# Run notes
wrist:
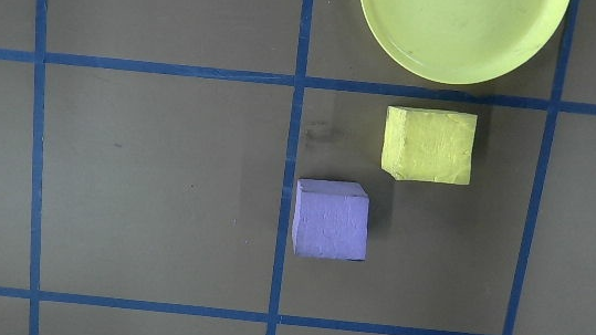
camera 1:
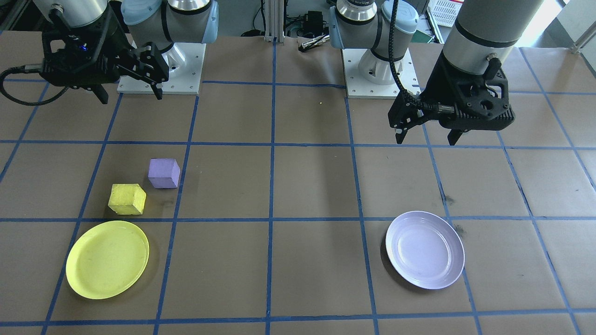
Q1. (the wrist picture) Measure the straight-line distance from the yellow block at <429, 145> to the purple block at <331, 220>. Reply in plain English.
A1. About 103 mm.

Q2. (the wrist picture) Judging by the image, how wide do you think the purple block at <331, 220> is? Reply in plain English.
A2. Approximately 64 mm.

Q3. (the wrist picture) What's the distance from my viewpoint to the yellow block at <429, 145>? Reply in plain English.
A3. The camera is 424 mm from the yellow block at <429, 145>.

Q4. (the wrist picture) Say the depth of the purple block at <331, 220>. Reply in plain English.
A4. It's 437 mm away.

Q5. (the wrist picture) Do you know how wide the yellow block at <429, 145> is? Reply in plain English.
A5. Looks like 77 mm.

